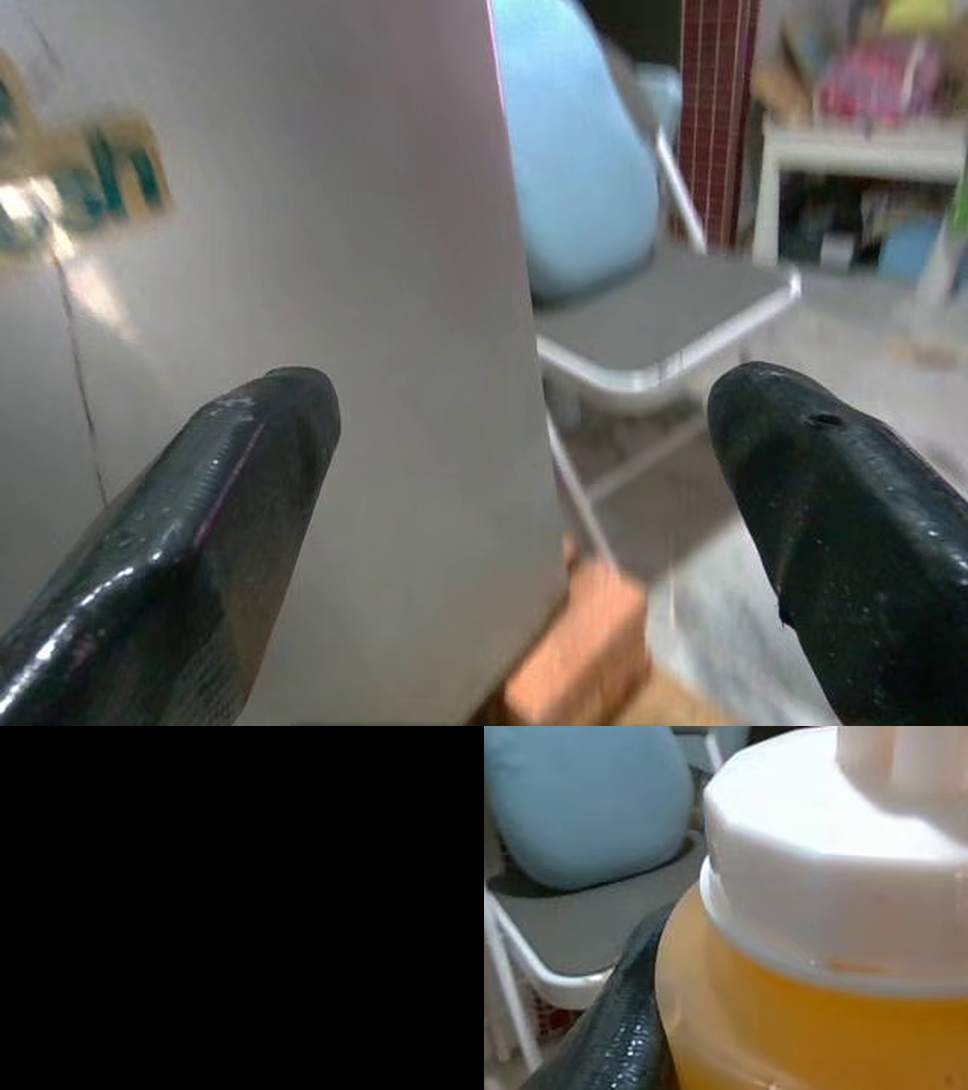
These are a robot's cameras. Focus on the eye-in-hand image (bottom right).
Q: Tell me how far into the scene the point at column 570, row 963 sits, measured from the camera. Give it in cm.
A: Approximately 87.3 centimeters.
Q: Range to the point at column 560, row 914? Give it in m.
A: Approximately 0.981 meters.
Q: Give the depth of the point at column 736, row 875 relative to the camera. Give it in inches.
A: Approximately 2.4 inches.
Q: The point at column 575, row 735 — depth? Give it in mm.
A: Approximately 978 millimeters.
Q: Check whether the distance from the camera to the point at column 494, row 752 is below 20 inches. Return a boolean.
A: False
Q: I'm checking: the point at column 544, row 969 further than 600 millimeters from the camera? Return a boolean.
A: True
